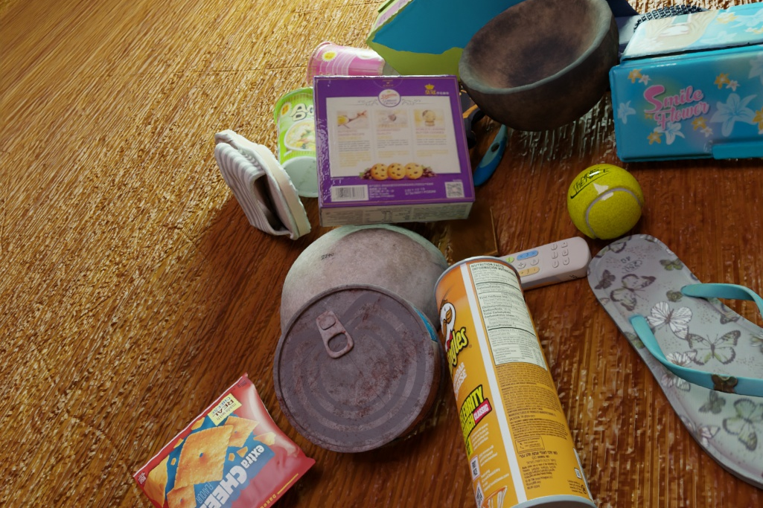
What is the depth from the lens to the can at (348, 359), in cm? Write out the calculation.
Edges: (273, 368), (443, 368)
Physical size parallel to the image plane ≈ 13.6 cm
Size in pixels = 443 - 273 = 170 px
Focal length ≈ 680 px
Distance = focal length * physical size / size in pixels = 680 * 13.6 / 170 = 54.4 cm
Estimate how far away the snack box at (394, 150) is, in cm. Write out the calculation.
Edges: (316, 150), (468, 150)
Physical size parallel to the image plane ≈ 14.7 cm
Size in pixels = 468 - 316 = 152 px
Distance = focal length * physical size / size in pixels = 680 * 14.7 / 152 = 65.8 cm
